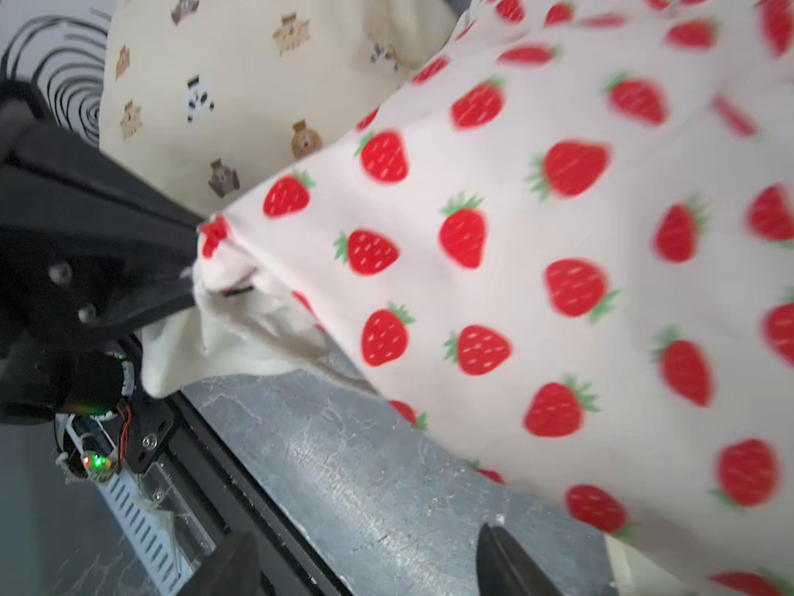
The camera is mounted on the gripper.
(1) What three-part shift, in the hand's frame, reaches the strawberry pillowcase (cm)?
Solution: right: 6.5, up: 6.0, forward: 4.5
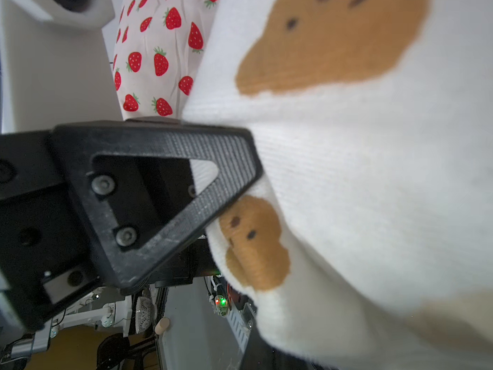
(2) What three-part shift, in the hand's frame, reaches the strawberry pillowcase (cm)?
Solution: left: 9.2, up: 12.4, forward: 18.1
